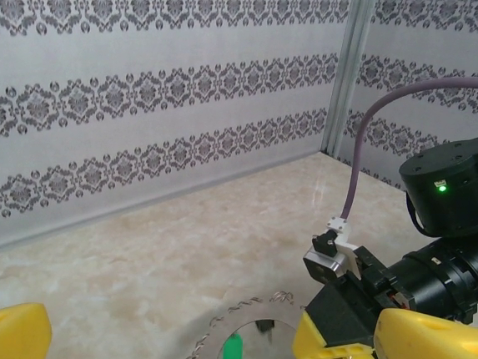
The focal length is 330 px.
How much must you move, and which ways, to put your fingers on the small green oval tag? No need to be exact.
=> right: 2 cm; down: 23 cm; forward: 18 cm
